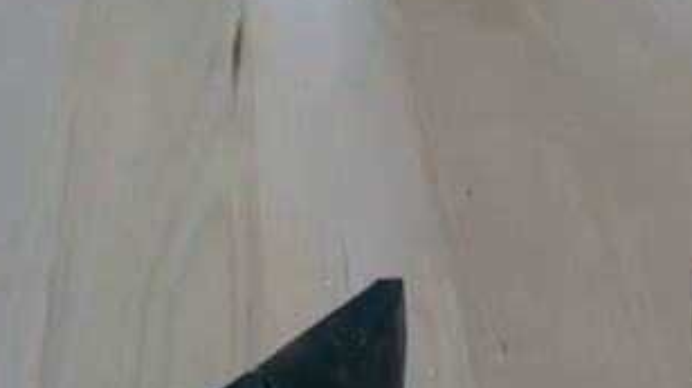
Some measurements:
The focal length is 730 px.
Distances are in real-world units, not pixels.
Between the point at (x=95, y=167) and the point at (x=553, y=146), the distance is 5.1 inches.
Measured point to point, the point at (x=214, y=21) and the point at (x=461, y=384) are 5.2 inches apart.
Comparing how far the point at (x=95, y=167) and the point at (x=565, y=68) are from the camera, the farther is the point at (x=565, y=68).
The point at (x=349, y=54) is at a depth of 9.1 inches.
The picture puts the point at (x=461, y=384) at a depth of 6.7 inches.
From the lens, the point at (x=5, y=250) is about 7.1 inches away.
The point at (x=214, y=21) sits 9.1 inches from the camera.
